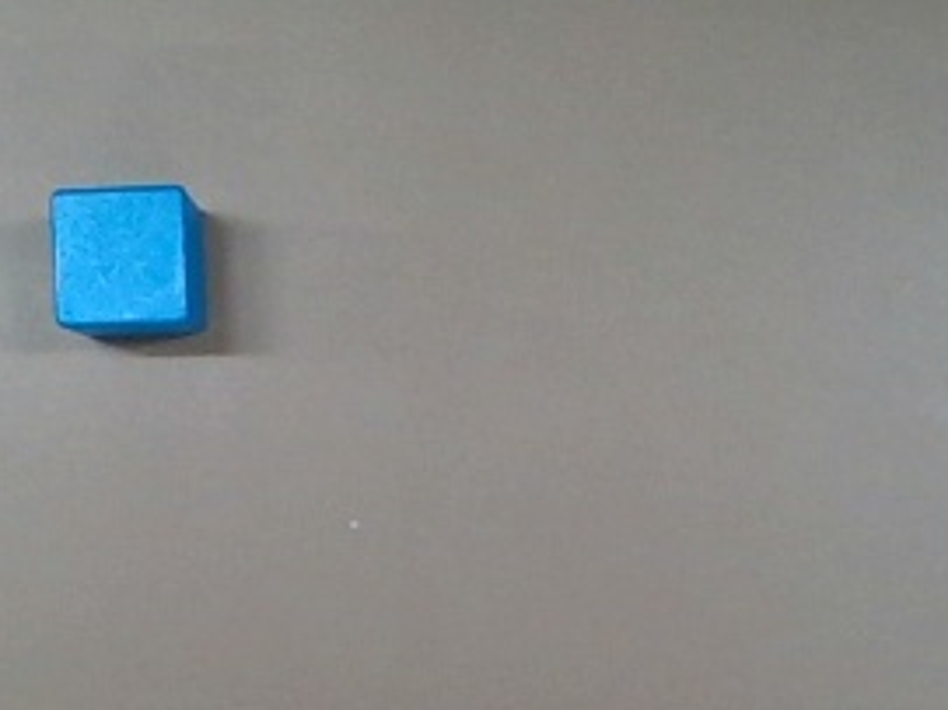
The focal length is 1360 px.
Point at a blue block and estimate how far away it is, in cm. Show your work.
Pixel: (127, 243)
Endpoints: (54, 262), (204, 262)
Span in the image = 204 - 54 = 150 px
Actual span ≈ 5.4 cm
Distance = focal length × actual span / span in the image = 1360 × 5.4 / 150 = 49.0 cm
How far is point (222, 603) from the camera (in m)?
0.55
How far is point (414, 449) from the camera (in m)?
0.54
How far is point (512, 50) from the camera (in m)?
0.53
